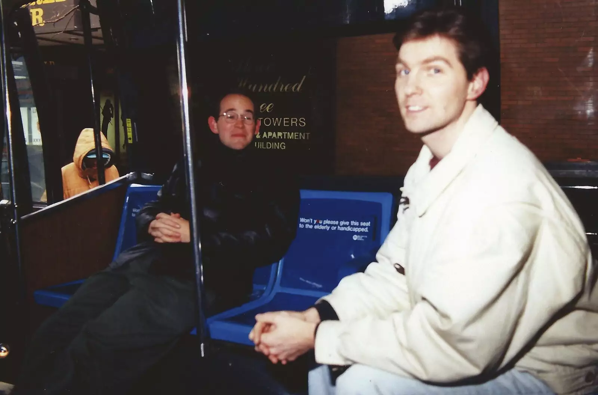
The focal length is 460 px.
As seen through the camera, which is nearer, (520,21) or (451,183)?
(451,183)

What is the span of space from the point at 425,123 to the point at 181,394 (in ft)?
6.59

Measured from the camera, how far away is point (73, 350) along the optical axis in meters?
2.13

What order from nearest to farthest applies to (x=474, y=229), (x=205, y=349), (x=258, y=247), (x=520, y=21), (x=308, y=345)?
(x=474, y=229) < (x=308, y=345) < (x=205, y=349) < (x=258, y=247) < (x=520, y=21)

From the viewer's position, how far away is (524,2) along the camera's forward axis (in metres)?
6.89

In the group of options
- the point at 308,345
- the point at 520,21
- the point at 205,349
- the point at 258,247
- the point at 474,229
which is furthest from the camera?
the point at 520,21

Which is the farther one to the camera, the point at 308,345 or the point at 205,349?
the point at 205,349

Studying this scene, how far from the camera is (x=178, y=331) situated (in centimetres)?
221

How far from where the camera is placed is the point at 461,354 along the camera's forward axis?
3.77 feet

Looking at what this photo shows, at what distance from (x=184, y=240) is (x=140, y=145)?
1.72 m

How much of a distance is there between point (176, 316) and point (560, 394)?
5.31ft

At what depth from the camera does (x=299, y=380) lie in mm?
2150

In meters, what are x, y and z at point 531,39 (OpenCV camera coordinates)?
(3.52, -2.39, 6.92)

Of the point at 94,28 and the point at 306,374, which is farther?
the point at 94,28

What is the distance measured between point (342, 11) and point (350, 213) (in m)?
1.22

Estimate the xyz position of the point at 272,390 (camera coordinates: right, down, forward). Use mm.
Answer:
(-137, 990, 2342)

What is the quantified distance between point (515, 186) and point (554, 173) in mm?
1694

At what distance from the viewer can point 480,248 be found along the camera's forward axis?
115cm

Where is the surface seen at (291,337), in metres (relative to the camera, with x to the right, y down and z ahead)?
(-0.02, 0.44, 1.44)

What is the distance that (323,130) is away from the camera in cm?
774

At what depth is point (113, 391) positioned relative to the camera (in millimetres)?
2111

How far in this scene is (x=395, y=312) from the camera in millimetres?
1613

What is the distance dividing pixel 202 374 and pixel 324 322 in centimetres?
138
